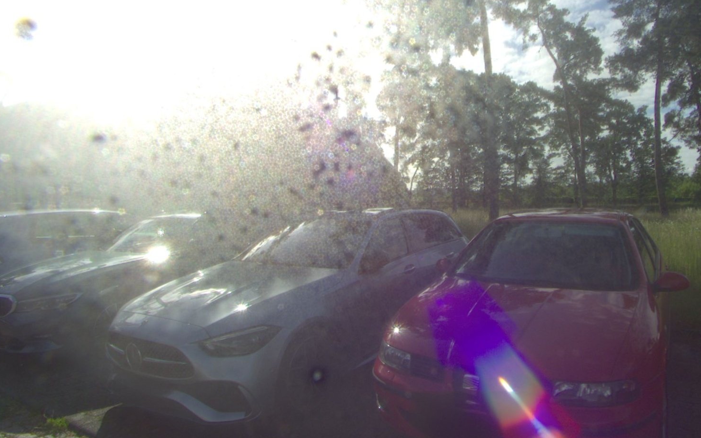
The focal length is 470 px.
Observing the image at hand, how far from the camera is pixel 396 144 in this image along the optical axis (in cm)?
5235

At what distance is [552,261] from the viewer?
14.1 ft

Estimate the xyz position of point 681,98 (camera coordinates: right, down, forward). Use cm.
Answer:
(3189, -1117, 4241)

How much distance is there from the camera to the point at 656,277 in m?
3.47

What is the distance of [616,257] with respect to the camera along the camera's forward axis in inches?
186

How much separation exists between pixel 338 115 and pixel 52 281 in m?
7.84

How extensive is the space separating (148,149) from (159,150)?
14.1 feet

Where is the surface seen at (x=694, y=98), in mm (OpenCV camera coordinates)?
(29009, -9806, 37156)

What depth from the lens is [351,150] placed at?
44.9ft

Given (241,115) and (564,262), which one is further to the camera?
(241,115)

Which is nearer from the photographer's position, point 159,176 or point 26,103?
point 26,103

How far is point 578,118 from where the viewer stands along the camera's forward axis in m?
45.6

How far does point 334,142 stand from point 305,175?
2948mm

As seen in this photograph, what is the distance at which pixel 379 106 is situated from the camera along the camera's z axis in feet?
42.3

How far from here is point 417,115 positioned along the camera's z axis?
13.4 meters

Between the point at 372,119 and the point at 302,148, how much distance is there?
411 centimetres

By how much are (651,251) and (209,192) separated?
6765 cm

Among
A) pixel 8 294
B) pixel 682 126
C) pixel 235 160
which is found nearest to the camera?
pixel 8 294

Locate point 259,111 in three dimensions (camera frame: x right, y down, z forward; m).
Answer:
(-4.98, -5.76, 26.26)

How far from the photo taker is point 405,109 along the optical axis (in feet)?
41.0

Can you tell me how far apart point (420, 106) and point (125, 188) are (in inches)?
2090

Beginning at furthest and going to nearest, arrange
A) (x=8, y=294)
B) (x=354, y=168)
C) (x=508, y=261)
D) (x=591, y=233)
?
(x=354, y=168) → (x=8, y=294) → (x=508, y=261) → (x=591, y=233)

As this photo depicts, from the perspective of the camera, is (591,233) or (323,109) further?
(323,109)
